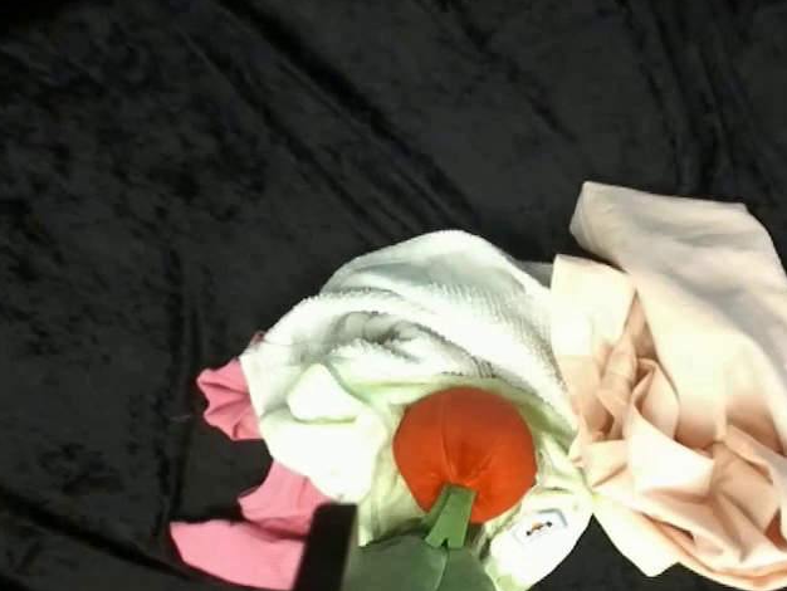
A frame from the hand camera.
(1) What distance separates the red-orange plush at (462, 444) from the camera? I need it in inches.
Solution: 20.3 inches
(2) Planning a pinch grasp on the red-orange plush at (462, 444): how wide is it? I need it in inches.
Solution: 3.0 inches
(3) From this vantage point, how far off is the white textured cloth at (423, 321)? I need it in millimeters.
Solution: 521 millimeters
